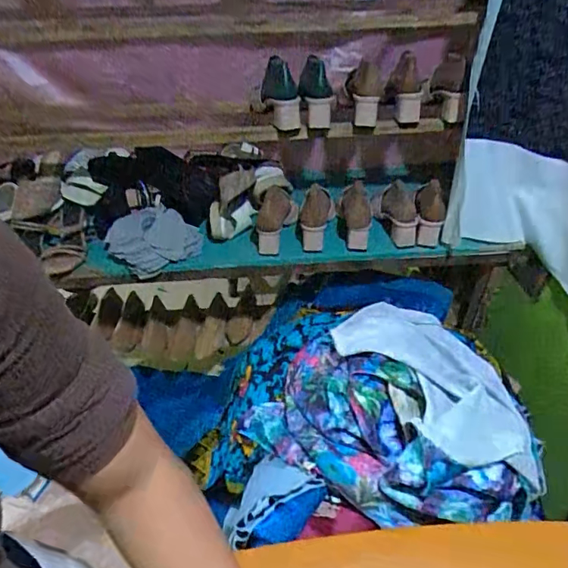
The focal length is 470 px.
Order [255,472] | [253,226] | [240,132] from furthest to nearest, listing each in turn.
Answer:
[253,226], [240,132], [255,472]

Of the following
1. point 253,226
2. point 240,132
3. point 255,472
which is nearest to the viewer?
point 255,472

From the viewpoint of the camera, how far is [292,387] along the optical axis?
2.662 feet

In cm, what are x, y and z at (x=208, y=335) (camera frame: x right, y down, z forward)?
(-22.3, 15.2, 140.7)

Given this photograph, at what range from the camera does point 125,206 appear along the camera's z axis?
1.137 m

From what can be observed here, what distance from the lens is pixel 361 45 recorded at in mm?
1126

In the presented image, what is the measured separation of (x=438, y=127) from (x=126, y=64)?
773 mm

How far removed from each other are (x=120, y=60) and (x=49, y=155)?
29.6 centimetres

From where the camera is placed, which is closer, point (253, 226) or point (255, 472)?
point (255, 472)

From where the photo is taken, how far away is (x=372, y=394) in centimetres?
66.5

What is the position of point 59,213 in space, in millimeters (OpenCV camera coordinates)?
(-531, -168, 1123)

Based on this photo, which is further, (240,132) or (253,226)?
(253,226)

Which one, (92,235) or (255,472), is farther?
(92,235)

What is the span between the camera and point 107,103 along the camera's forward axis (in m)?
1.133

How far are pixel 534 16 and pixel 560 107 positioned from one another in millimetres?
249

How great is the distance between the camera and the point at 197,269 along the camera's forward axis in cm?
106.7

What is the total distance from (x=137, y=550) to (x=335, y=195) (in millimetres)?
950

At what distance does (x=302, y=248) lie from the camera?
3.544 feet

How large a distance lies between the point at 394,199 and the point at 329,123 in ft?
0.737

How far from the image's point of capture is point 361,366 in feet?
2.268

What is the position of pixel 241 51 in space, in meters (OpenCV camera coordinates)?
(-0.096, -0.534, 1.088)

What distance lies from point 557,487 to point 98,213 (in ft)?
4.085

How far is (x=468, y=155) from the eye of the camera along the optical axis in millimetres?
1023
